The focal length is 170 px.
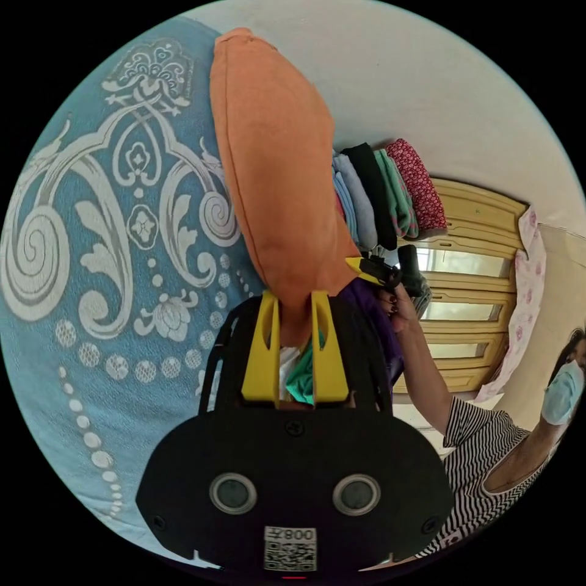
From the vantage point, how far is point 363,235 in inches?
18.20

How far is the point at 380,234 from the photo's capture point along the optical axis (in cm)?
49.7
